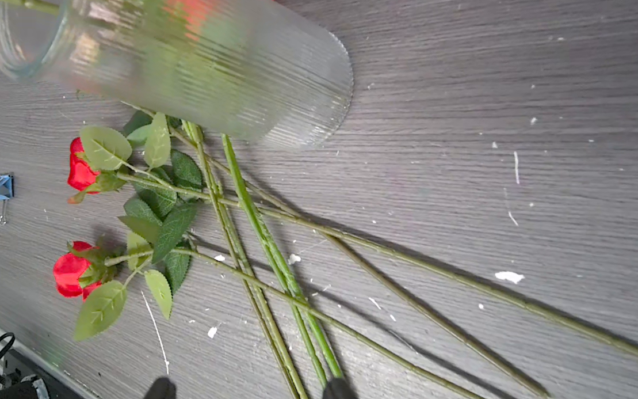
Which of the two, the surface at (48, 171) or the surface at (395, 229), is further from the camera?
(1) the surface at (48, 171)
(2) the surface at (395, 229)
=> (1)
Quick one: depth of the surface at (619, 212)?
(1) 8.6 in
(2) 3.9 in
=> (1)
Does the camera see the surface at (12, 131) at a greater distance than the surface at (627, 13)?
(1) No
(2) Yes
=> (2)
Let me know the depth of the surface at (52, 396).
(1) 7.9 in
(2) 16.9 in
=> (2)
